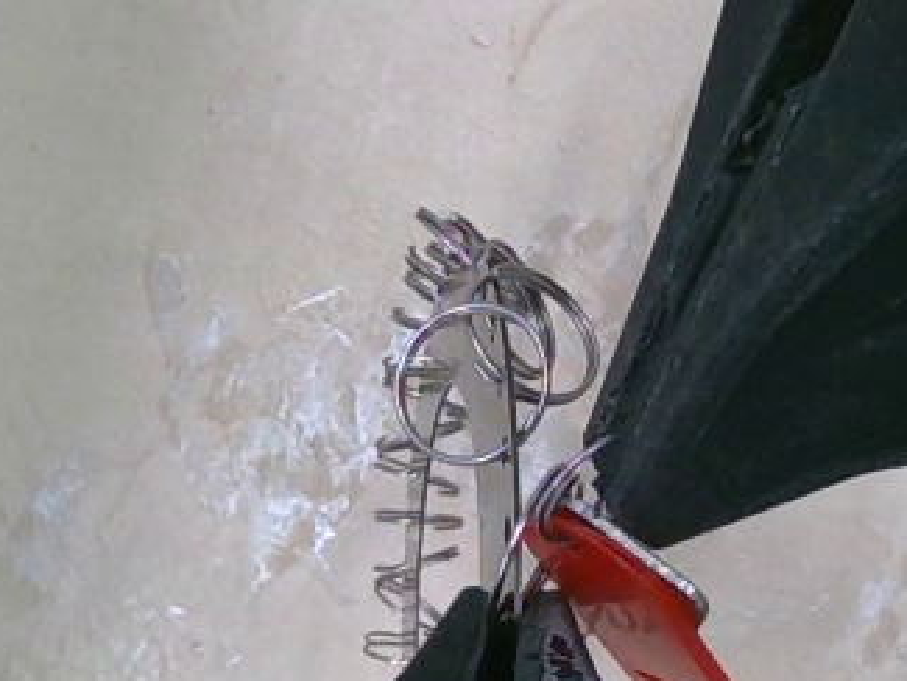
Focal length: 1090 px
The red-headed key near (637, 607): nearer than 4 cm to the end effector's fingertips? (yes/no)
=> yes
